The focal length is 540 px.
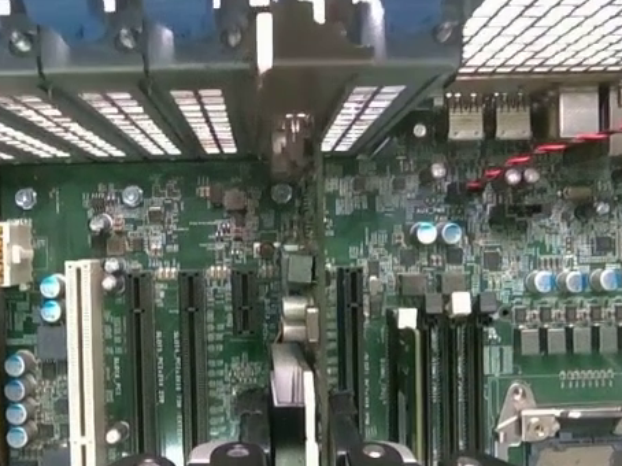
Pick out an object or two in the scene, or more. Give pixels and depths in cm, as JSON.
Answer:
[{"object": "gpu", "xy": [293, 410], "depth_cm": 13.3}]

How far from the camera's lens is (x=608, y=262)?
224mm

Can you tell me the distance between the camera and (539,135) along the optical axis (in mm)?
210

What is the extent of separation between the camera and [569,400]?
0.724 ft

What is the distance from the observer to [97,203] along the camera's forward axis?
0.678 ft

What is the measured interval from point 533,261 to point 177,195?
14.4 centimetres

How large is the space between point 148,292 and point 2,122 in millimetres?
87

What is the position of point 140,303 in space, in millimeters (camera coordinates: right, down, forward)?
(-65, 27, 202)

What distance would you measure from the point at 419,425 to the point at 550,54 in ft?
0.448

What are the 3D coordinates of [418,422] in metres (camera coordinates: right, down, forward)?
(0.040, 0.072, 0.205)

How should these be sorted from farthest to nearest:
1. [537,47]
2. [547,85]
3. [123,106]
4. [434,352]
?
[434,352]
[547,85]
[537,47]
[123,106]

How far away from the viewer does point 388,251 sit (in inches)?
8.50

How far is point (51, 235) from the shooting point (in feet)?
0.670

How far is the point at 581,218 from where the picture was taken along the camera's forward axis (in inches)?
8.75

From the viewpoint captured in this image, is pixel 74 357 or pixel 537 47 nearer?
pixel 537 47

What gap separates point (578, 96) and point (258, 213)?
0.400 ft

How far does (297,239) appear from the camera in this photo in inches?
8.36

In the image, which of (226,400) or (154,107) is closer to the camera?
(154,107)
